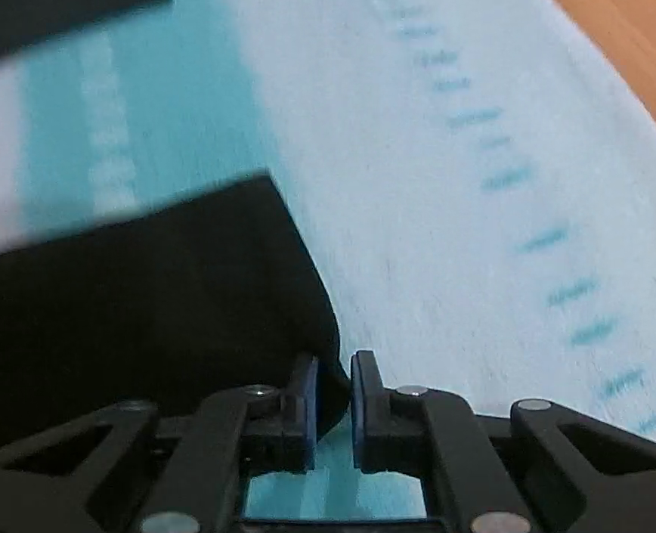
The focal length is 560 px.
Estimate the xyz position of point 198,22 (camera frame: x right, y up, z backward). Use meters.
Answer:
(-0.065, 0.121, -0.262)

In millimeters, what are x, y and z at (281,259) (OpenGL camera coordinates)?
(-15, 2, -190)

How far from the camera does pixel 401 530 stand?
0.059 metres

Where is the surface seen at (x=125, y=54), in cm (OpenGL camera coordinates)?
(-9.8, 10.0, -24.9)

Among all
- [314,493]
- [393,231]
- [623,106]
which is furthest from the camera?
[623,106]

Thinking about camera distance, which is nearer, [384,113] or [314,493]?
[314,493]

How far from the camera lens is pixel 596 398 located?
0.579 ft

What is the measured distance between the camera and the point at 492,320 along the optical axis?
0.190 meters

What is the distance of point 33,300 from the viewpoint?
0.176 metres

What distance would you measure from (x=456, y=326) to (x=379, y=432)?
0.332 feet

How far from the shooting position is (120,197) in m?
0.211

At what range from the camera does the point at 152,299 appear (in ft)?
0.592

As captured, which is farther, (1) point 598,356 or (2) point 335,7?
(2) point 335,7

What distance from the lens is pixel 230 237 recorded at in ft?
0.636

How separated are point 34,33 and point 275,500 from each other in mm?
254

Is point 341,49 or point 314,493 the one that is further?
point 341,49

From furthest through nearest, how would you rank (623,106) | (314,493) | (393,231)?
(623,106), (393,231), (314,493)

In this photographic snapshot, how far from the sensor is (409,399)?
99mm

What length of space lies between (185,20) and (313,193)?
126mm

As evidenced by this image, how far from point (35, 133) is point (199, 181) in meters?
0.084

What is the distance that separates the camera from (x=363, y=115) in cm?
23.4

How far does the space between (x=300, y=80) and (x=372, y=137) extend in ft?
0.147

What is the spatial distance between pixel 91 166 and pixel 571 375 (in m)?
0.199
